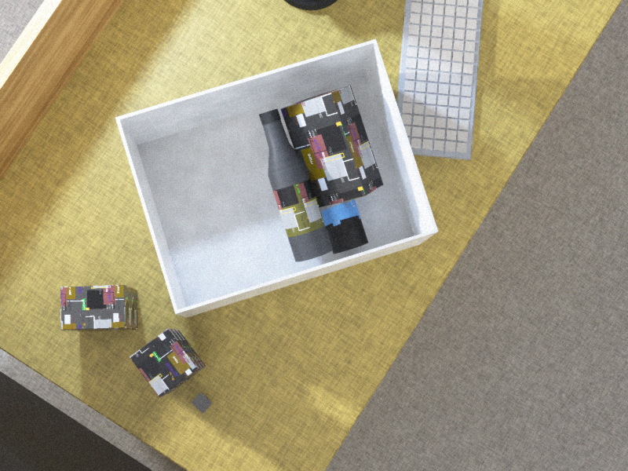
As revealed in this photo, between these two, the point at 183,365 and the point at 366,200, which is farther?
the point at 366,200

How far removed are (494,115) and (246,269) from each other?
485 millimetres

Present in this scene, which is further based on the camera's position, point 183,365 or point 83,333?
point 83,333

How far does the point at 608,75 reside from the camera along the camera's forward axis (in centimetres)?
290.8

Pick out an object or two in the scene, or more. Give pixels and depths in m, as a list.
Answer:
- box (333, 146): 1.767 m

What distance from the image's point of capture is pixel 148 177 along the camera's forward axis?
1922 millimetres

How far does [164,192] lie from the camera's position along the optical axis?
192.1 cm

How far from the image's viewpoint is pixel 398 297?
192.1cm

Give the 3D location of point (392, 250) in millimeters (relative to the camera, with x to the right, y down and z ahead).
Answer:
(123, 23, 1831)

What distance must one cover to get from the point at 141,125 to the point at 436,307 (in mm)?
1236

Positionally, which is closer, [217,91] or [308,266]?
[217,91]

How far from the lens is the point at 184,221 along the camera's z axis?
1918 millimetres

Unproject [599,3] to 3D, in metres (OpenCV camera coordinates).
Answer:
(0.482, -0.392, 1.979)

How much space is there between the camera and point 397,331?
191.5 centimetres

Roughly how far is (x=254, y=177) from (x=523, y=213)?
1.121 meters

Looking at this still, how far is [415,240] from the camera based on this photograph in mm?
1764

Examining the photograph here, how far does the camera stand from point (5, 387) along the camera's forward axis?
2621mm

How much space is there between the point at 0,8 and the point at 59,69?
44.13 inches
